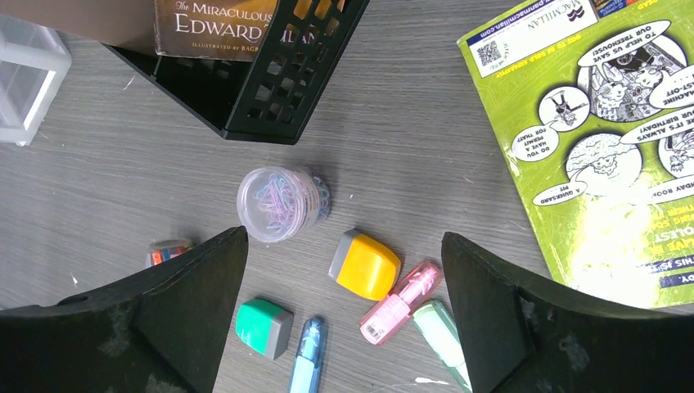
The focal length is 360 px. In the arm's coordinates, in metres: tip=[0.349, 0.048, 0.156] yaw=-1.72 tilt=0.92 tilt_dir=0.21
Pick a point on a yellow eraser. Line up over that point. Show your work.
Yellow eraser: at (365, 268)
Spot straight below the gripper: (420, 212)
Gap right in the image: about -0.038 m
Gap up in the image: about -0.044 m
Image right, in the arm's axes = (cos(yaw), sin(yaw)) = (cos(-1.72), sin(-1.72)) = (-0.149, -0.989)
Image up, in the arm's axes = (-sin(yaw), cos(yaw)) = (0.989, -0.149)
Move = gap right * image right + gap up * image up = -0.038 * (-0.149, -0.989) + (-0.044) * (0.989, -0.149) = (-0.038, 0.044) m
Target = tip + move = (0.349, 0.048) + (-0.038, 0.044) = (0.311, 0.092) m
Length of the move = sqrt((-0.038)^2 + 0.044^2) = 0.058 m
Lined up to begin with (within 0.02 m)? 0.058 >= 0.02, so no
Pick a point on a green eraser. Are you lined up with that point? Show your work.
Green eraser: at (263, 319)
Spot straight below the gripper: (420, 212)
Gap right in the image: about -0.141 m
Gap up in the image: about -0.105 m
Image right, in the arm's axes = (cos(yaw), sin(yaw)) = (cos(-1.72), sin(-1.72)) = (-0.149, -0.989)
Image up, in the arm's axes = (-sin(yaw), cos(yaw)) = (0.989, -0.149)
Move = gap right * image right + gap up * image up = -0.141 * (-0.149, -0.989) + (-0.105) * (0.989, -0.149) = (-0.083, 0.155) m
Target = tip + move = (0.349, 0.048) + (-0.083, 0.155) = (0.266, 0.203) m
Length of the move = sqrt((-0.083)^2 + 0.155^2) = 0.176 m
Lined up (within 0.02 m)? 0.176 >= 0.02, so no
